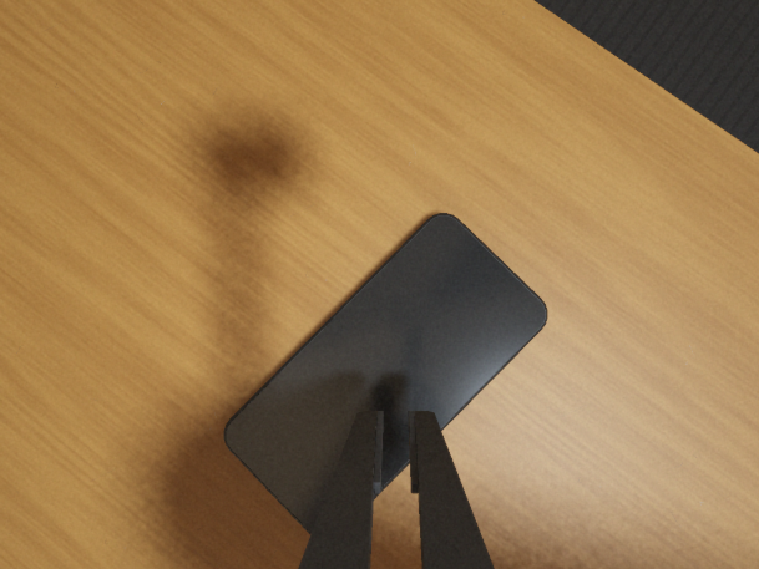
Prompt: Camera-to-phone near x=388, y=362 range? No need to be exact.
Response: ~19 centimeters

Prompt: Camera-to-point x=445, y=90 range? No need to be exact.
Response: ~21 centimeters

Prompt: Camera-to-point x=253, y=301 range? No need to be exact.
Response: ~21 centimeters

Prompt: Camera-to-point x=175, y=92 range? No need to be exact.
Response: ~21 centimeters

